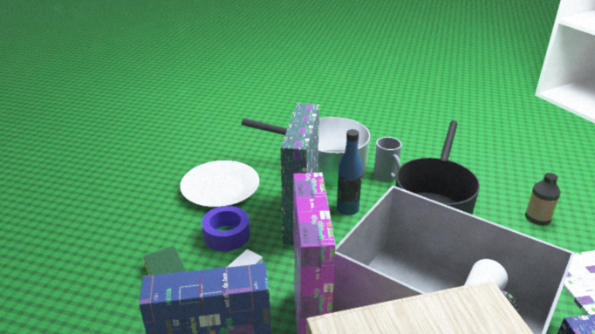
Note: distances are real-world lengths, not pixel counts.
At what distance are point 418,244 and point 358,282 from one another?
0.269 metres

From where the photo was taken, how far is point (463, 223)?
110.4 cm

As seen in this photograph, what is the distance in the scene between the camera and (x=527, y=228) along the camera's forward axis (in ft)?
4.307

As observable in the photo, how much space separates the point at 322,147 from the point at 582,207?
72.8 centimetres

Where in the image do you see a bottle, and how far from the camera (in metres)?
(543, 201), 1.281 metres

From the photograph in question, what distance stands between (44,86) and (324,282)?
161.9cm

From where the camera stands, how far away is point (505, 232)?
41.54 inches

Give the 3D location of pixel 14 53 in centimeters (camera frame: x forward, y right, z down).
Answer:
(228.9, -124.9, -50.0)

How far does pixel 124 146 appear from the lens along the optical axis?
1641 millimetres

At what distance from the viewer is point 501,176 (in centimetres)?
149.9

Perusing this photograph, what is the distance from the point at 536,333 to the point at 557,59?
3.884 feet

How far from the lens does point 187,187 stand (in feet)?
4.690

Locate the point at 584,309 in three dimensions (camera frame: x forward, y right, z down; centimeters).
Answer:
(108.6, 59.1, 29.4)

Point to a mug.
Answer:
(386,159)

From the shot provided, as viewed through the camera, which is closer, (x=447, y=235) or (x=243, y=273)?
(x=243, y=273)

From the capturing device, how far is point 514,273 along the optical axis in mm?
1089

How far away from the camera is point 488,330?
0.721 metres

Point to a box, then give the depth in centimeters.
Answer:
(311, 254), 81.1 centimeters

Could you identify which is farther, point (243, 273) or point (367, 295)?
point (367, 295)
